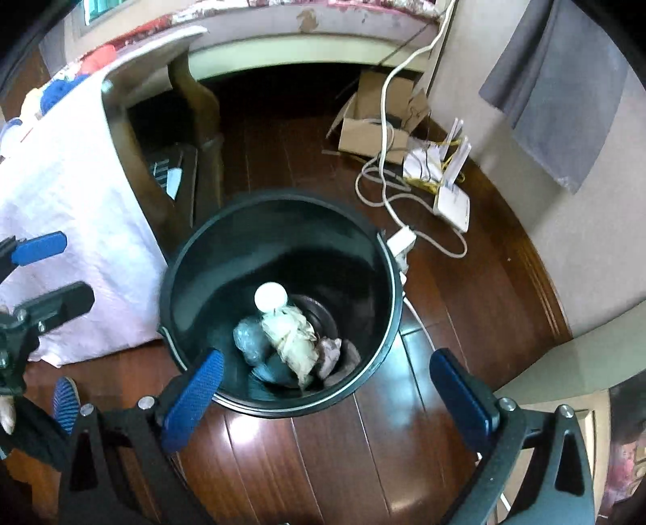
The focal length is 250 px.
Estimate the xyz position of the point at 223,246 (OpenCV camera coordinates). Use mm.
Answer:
(-130, -41, 295)

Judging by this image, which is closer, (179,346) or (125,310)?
(179,346)

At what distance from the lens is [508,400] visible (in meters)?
0.064

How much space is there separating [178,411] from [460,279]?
592 millimetres

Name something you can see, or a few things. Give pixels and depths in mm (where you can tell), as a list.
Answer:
- cardboard box [372, 133]: 616 mm
- crumpled white tissue [293, 335]: 333 mm
- round white lid [271, 297]
- pale blue wad [250, 339]: 383 mm
- router [452, 202]: 577 mm

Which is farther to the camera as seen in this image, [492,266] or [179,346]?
[492,266]

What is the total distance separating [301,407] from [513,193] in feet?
2.442

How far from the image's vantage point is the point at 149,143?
0.555 m

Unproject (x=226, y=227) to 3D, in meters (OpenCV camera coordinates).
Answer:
(-0.119, -0.063, 0.280)

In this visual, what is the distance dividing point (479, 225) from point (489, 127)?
316mm

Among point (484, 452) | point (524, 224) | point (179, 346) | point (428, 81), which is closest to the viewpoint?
point (484, 452)

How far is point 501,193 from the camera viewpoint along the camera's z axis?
57.3cm

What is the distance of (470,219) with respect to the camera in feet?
2.004

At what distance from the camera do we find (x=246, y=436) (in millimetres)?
362

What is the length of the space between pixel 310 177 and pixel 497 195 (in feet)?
1.839

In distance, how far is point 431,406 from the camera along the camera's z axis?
40.2 centimetres

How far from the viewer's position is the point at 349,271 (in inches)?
12.83

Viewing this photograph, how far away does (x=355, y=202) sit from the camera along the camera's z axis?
60.3 cm
